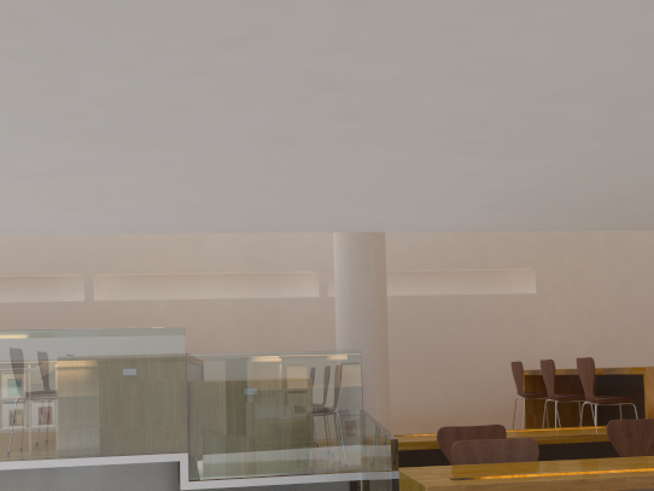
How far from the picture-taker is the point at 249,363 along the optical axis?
21.9 feet

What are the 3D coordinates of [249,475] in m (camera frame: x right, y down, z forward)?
(-0.48, 1.42, 6.60)

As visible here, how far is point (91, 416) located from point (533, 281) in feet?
18.3

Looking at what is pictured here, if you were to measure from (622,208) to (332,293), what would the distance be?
9.18m

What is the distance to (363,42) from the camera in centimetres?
78

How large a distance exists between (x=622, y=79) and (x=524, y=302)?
9976mm

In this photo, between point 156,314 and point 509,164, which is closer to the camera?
point 509,164

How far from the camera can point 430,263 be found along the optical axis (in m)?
10.6

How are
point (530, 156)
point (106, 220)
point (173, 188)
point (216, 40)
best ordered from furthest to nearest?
point (106, 220), point (173, 188), point (530, 156), point (216, 40)

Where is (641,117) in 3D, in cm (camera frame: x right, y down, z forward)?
(30, -12, 101)

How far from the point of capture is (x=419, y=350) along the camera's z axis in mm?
10527

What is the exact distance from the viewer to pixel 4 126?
3.38 ft

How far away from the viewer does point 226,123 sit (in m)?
1.03

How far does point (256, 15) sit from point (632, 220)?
114 centimetres

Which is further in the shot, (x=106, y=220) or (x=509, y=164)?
(x=106, y=220)

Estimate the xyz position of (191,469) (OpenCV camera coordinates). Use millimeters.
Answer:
(-823, 1367, 6555)

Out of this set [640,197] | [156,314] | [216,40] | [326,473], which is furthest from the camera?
[156,314]

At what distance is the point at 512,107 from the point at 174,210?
69 cm

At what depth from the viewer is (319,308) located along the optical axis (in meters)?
10.5

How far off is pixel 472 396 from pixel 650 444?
15.5 ft

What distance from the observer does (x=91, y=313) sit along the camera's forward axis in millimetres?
10318

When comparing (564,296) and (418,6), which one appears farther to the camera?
(564,296)

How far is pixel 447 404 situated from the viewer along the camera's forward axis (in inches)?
413
